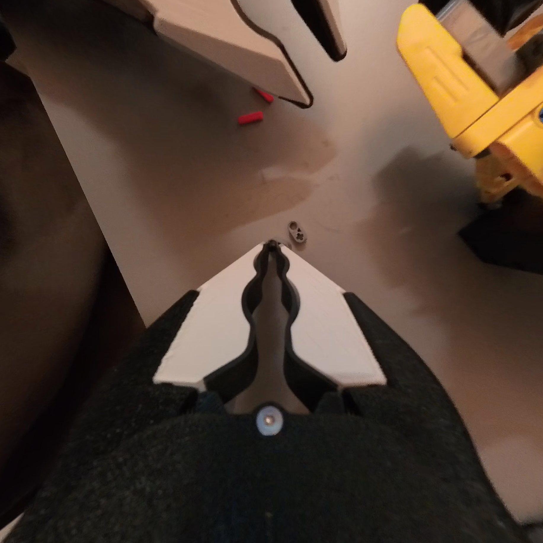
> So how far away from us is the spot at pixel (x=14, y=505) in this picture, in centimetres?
25.6 centimetres
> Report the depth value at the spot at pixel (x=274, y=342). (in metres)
0.186 metres
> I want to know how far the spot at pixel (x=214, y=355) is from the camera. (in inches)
2.8 inches
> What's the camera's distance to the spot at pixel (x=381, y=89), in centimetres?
13.4 centimetres
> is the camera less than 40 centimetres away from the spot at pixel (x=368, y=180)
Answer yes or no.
Yes
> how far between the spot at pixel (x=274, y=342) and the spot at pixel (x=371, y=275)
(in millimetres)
87 millimetres
